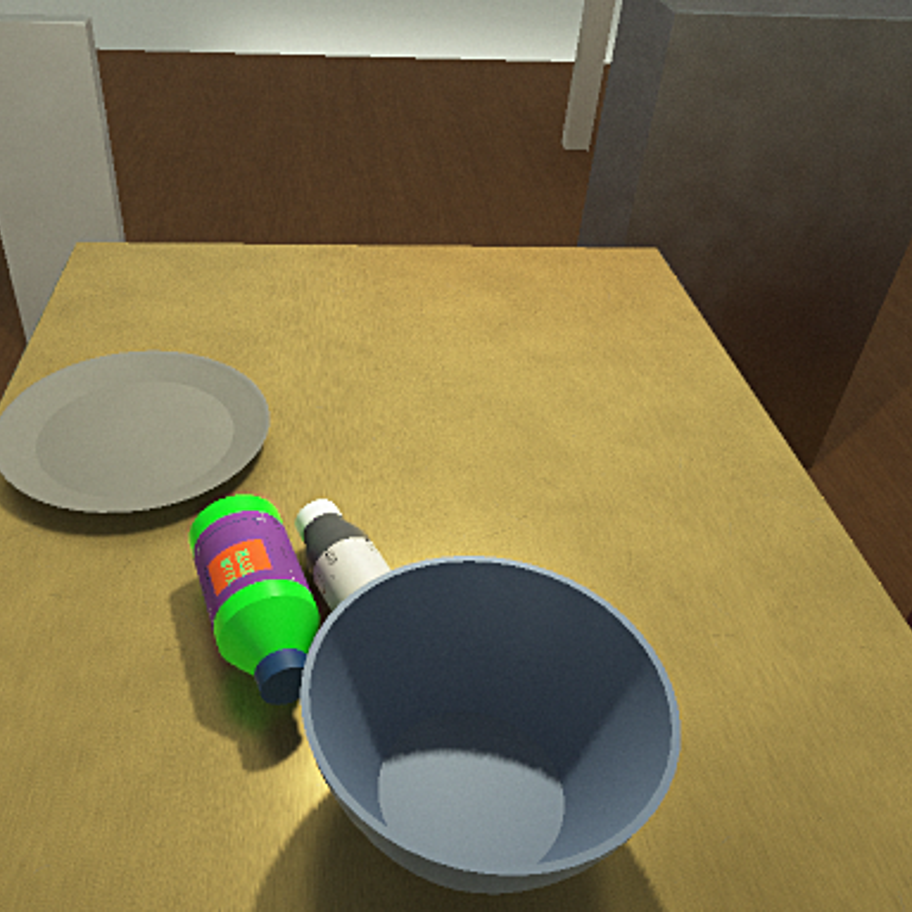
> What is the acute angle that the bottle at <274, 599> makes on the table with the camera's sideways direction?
66 degrees
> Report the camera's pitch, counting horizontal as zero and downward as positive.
38 degrees
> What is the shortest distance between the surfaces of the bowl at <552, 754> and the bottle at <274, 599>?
3 centimetres
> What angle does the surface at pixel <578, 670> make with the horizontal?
67 degrees
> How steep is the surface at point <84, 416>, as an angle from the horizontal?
0 degrees
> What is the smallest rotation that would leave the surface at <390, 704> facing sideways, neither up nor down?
27 degrees
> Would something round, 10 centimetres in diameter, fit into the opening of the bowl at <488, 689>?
Yep
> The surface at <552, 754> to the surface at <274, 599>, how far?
17 centimetres
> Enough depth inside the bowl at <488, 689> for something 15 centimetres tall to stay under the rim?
Nope
